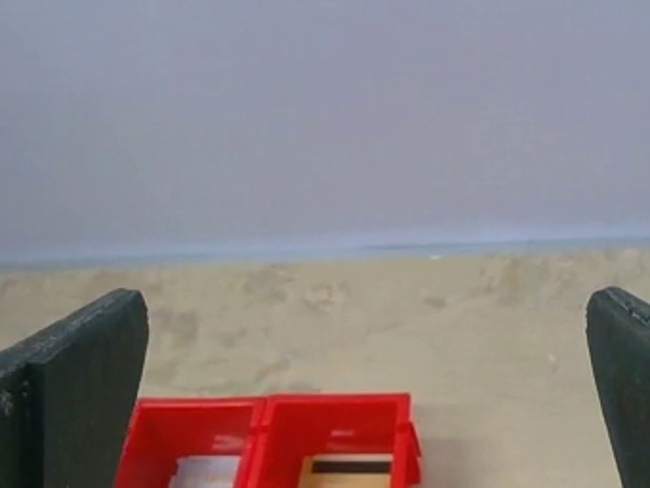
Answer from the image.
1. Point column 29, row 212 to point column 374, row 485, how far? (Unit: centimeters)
58.3 centimeters
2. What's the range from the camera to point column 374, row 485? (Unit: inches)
24.5 inches
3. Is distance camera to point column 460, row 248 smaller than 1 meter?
yes
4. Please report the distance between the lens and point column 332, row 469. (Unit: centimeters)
64.4 centimeters
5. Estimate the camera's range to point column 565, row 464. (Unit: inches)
23.6 inches
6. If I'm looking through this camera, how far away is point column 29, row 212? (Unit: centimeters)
96.0 centimeters
